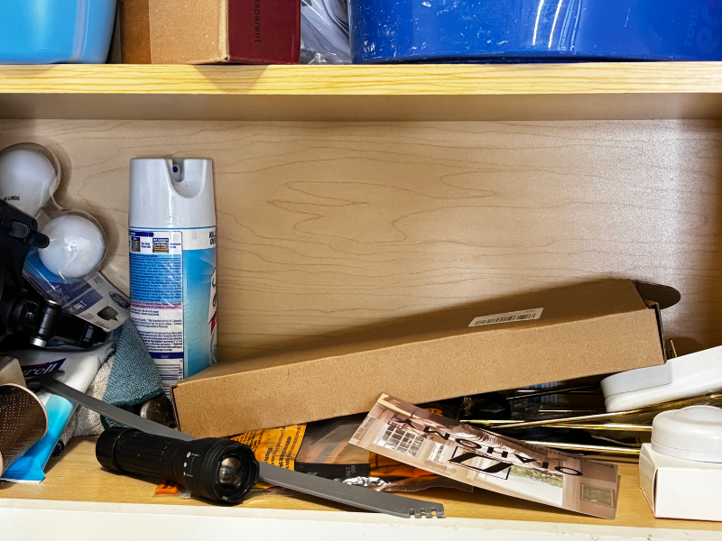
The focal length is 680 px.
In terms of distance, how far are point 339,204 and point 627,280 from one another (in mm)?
361

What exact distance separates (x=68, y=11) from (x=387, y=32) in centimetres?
27

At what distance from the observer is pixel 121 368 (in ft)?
2.39

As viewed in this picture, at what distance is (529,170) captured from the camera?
2.76ft

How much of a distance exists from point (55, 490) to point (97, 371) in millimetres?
173

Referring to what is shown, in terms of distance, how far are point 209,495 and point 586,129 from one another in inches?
23.4

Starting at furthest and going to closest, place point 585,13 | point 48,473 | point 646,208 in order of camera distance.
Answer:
point 646,208
point 48,473
point 585,13

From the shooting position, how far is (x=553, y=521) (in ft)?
1.74

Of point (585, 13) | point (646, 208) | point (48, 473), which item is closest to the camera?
point (585, 13)

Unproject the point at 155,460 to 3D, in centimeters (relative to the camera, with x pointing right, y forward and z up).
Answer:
(-18, 59, -16)

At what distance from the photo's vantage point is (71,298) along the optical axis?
812 millimetres

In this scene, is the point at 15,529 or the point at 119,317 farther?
the point at 119,317

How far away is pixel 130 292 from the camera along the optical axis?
818mm

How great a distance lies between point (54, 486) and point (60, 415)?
0.09m

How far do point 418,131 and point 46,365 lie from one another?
51 cm

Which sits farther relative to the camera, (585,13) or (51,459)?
(51,459)

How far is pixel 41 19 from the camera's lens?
0.57 metres

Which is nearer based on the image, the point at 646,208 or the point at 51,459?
the point at 51,459

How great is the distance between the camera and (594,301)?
0.70 metres

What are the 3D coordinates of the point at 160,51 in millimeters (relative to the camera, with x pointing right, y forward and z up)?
(-172, 589, 187)

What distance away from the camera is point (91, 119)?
888 mm

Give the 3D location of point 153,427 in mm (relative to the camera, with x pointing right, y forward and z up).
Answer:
(-200, 665, -152)

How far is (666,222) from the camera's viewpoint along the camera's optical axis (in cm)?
83
